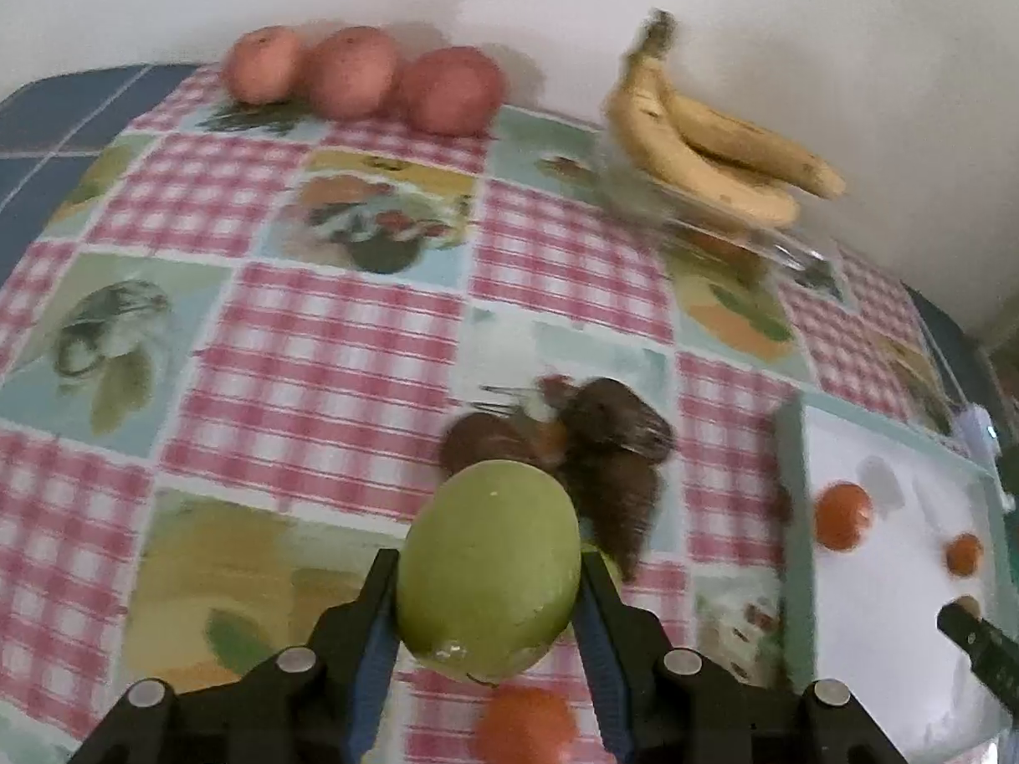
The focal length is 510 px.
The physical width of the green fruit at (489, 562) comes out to 3.5 cm.
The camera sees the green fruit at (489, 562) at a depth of 9.0 cm.
